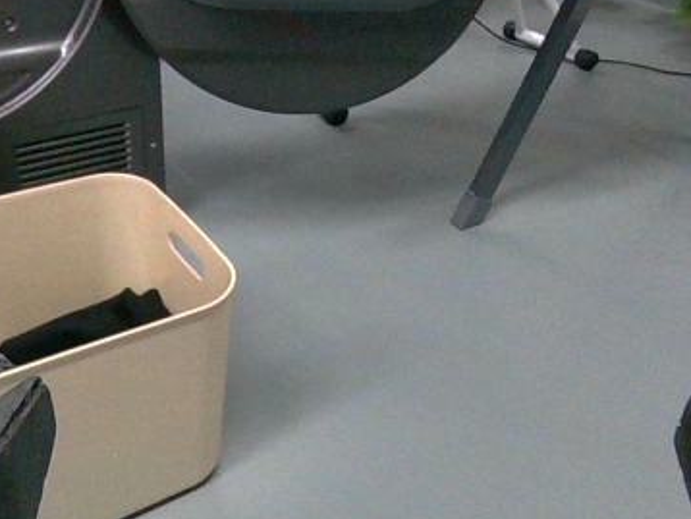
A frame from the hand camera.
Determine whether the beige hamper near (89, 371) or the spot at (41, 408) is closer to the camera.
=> the spot at (41, 408)
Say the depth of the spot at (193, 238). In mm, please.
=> roughly 744 mm
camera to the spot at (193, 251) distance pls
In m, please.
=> roughly 0.750 m
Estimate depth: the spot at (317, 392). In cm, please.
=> roughly 91.0 cm
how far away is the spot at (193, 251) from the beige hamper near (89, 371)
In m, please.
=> roughly 0.206 m
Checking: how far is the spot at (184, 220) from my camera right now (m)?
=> roughly 0.751 m
